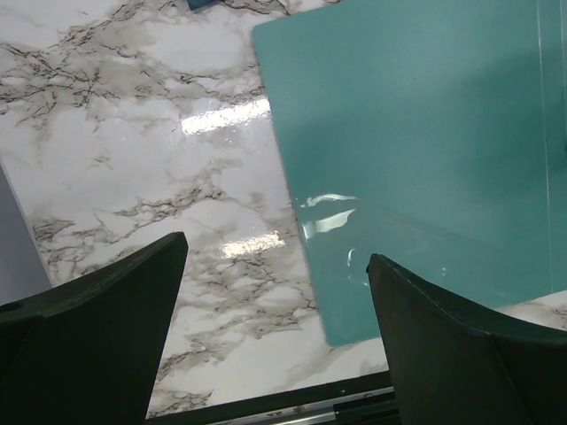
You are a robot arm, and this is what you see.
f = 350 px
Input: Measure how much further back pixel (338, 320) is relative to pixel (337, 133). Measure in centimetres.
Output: About 4.7 centimeters.
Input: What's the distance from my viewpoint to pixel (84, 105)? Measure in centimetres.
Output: About 29.5 centimeters.
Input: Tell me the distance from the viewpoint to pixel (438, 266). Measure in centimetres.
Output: About 34.0 centimeters.
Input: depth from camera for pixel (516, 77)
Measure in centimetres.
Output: About 29.7 centimeters.
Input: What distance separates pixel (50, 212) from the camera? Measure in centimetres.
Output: About 31.8 centimeters.
